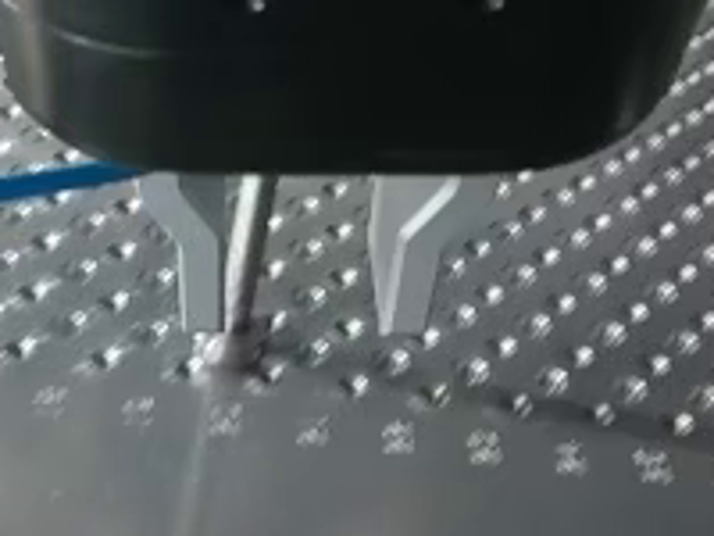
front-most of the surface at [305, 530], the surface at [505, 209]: The surface at [305, 530]
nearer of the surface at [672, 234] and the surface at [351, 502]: The surface at [351, 502]
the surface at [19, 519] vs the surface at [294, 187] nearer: The surface at [19, 519]
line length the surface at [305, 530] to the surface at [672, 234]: 17.1 centimeters
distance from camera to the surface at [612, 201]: 34.7 centimeters
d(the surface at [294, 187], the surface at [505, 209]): 6.4 centimeters
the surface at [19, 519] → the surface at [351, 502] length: 7.0 centimeters
